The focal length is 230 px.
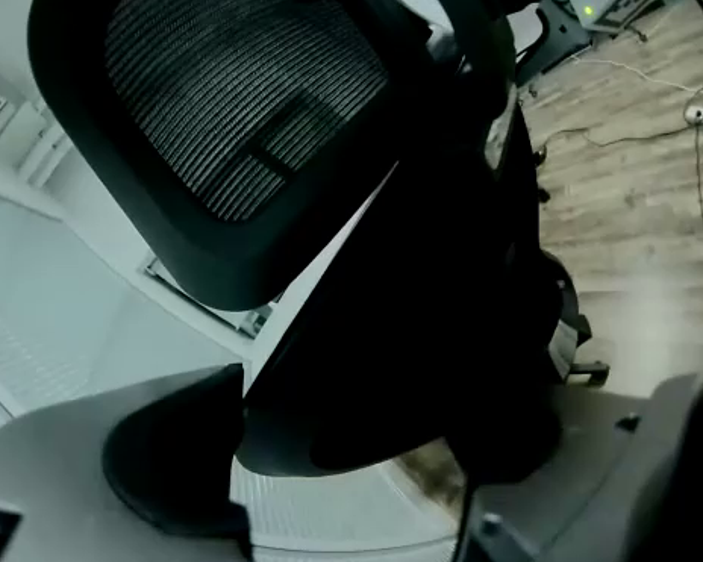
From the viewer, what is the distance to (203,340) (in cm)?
123.9

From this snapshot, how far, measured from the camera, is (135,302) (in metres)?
0.974

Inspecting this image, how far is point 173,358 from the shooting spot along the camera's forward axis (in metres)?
0.823

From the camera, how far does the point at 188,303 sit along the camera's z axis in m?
1.637

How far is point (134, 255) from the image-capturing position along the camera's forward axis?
4.248 ft

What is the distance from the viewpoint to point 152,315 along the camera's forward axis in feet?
3.310

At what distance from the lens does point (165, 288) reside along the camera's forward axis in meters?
1.548

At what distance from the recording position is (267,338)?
1425mm

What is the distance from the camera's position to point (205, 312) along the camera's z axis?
5.638 ft
